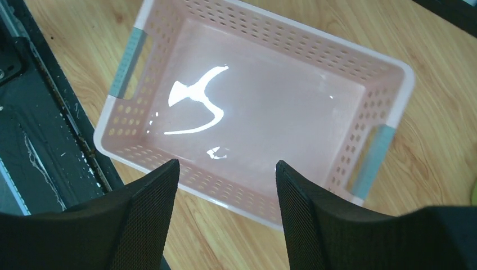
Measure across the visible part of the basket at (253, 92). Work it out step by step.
True size ≈ 29.7 cm
Opposite edges: (120, 62), (381, 161)
Size in the image = √((381 - 120)² + (161 - 62)²) = 279 px
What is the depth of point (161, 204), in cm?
11.3
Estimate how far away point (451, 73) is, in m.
0.315
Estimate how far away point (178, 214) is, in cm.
35.0
